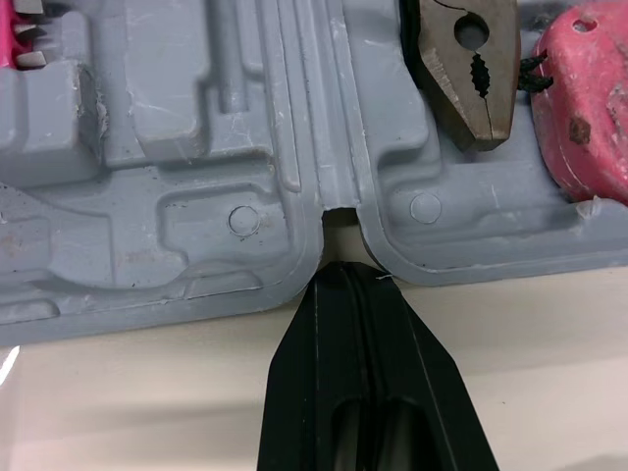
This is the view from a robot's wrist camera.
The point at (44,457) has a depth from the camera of 4 in.
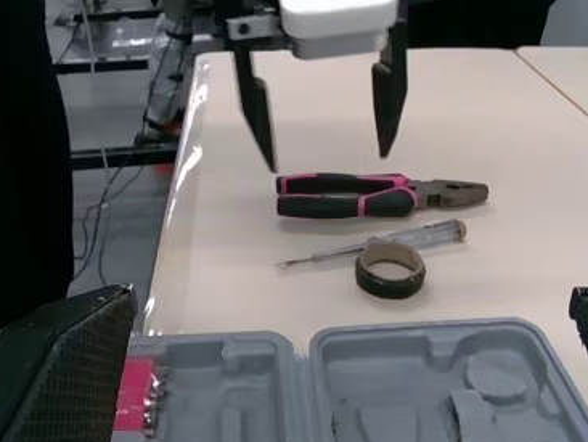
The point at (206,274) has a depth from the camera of 16 in.
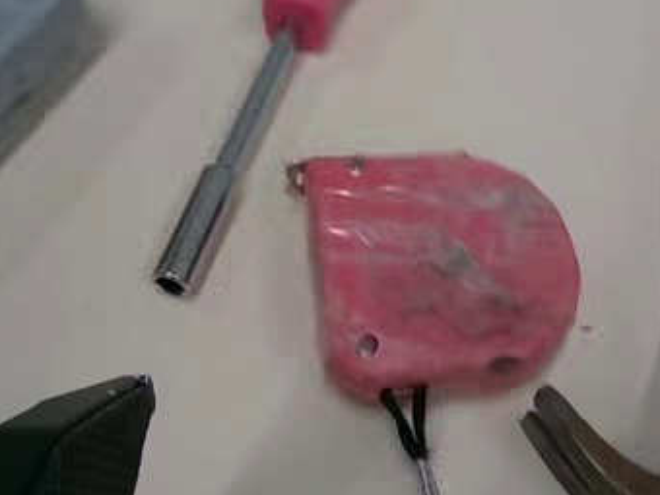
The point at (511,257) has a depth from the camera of 6 in.
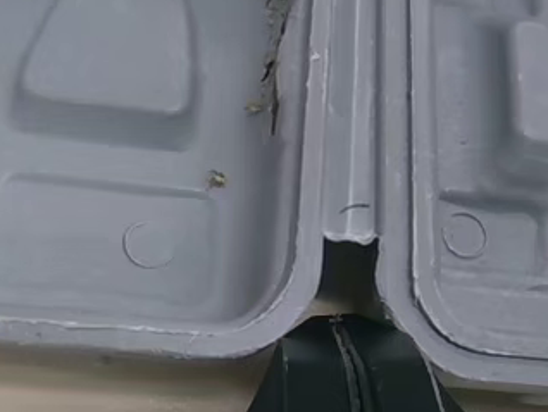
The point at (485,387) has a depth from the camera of 3 in.
